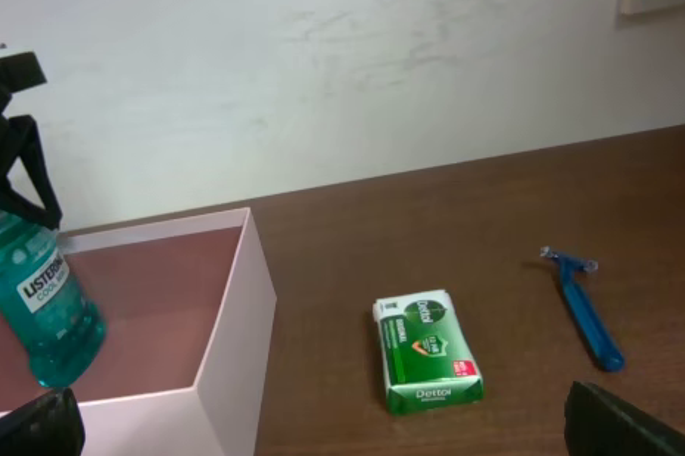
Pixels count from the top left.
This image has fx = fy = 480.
> If things can only be pushed leftward in the camera's view, which of the green Dettol soap bar or the bottle @ <15, 266> should be pushed to widen the gap between them?
the bottle
> Swiping the bottle @ <15, 266> away from the gripper: left or right, from the camera's view?
left
> If the green Dettol soap bar were slid left in the camera's view with the gripper held still, would the two get closer?
yes
